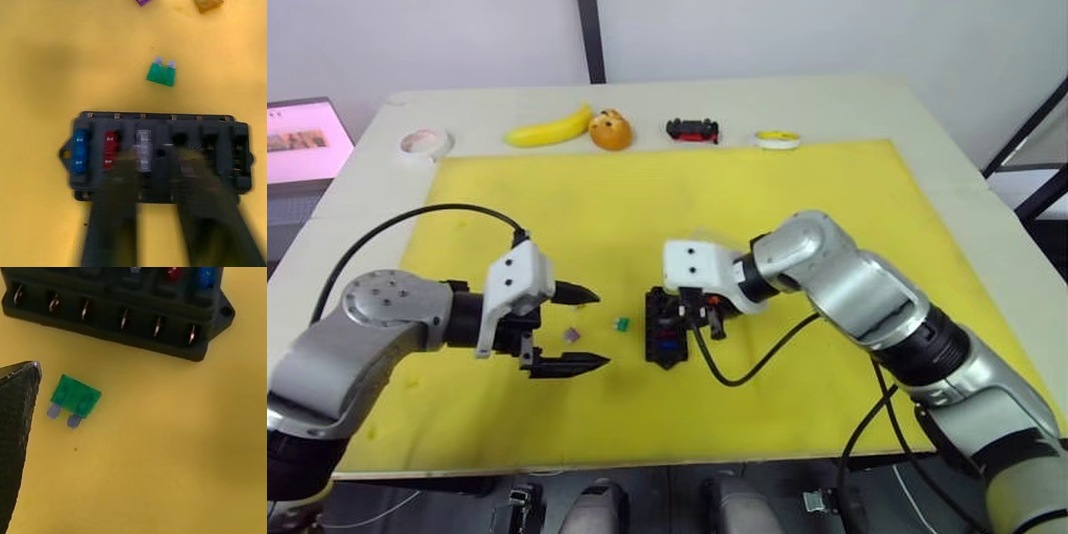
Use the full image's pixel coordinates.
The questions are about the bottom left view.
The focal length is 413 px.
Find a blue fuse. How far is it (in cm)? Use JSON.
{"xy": [208, 268], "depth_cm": 16.7}
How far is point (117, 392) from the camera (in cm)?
17.5
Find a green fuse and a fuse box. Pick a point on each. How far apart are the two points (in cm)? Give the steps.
Green fuse: pixel (75, 397), depth ≈ 16.8 cm
Fuse box: pixel (117, 287), depth ≈ 16.5 cm
Difference in the image plane ≈ 4.8 cm
Depth difference = 16.8 − 16.5 = 0.3 cm
Straight-line distance = √(difference in the image plane² + depth difference²) = √(4.8² + 0.3²) = 4.8 cm
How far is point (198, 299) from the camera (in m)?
0.163
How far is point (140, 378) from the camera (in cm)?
17.9
